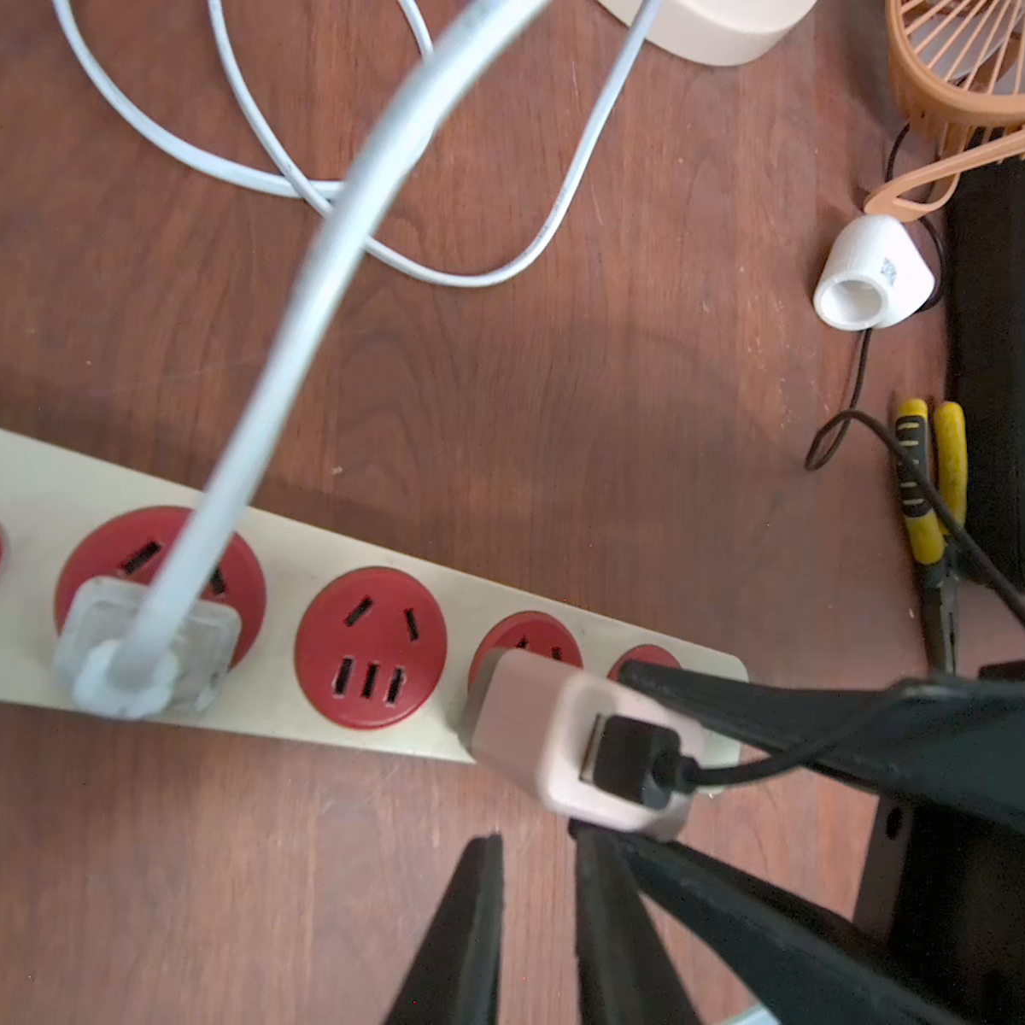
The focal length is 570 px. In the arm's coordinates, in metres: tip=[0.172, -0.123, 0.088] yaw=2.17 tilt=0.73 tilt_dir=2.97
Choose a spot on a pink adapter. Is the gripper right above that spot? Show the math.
Pink adapter: pixel (536, 737)
Going straight down, the gripper lands at: (432, 755)
Error right in the picture ≈ 0.008 m
Error up in the picture ≈ 0.012 m
Picture right, in the arm's axes = (cos(yaw), sin(yaw)) = (cos(2.17), sin(2.17)) = (-0.564, 0.826)
Picture up, in the arm's axes = (-sin(yaw), cos(yaw)) = (-0.826, -0.564)
Move = error right × picture right + error up × picture up = 0.008 × (-0.564, 0.826) + 0.012 × (-0.826, -0.564) = (-0.014, 0.000) m
Target = tip + move = (0.172, -0.123) + (-0.014, 0.000) = (0.158, -0.123) m
Length of the move = √((-0.014)² + 0.000²) = 0.014 m
Lined up (within 0.02 m)? 0.014 < 0.02, so yes
